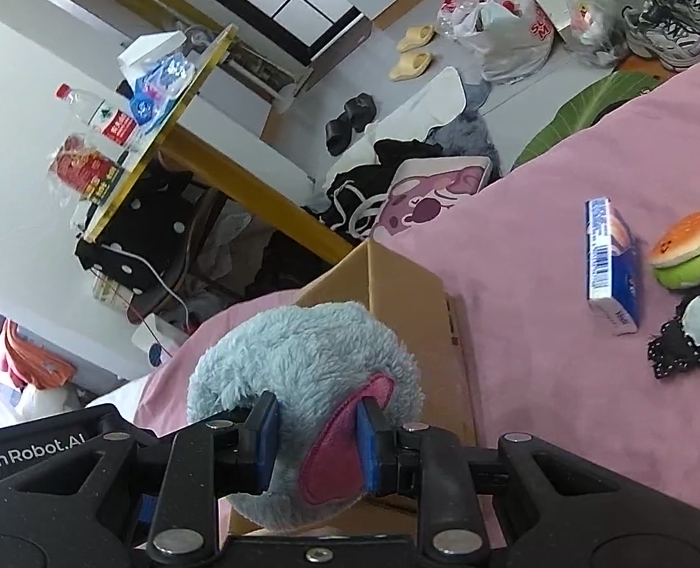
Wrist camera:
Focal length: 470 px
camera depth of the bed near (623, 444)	22 cm
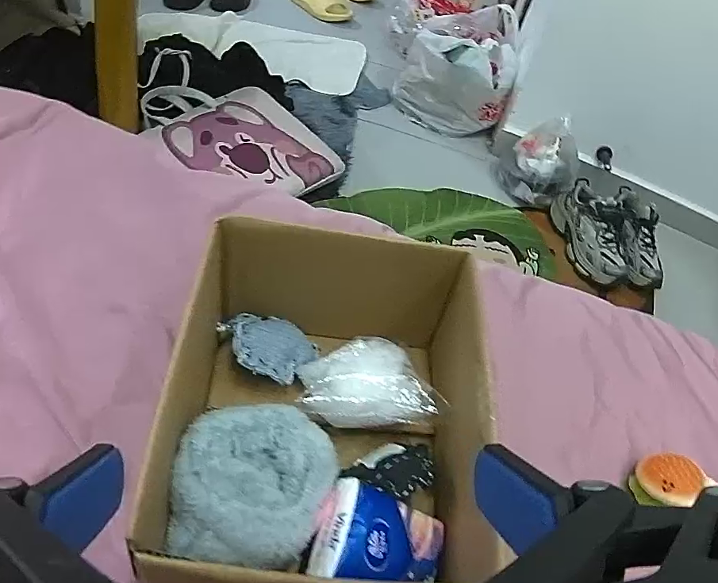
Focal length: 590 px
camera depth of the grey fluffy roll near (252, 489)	25 cm
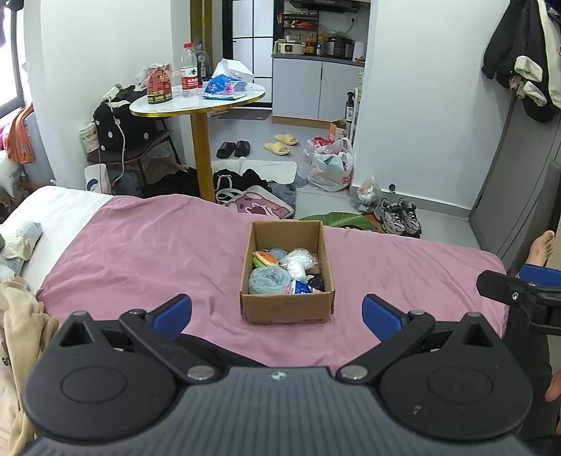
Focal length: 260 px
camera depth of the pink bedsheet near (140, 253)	59 cm
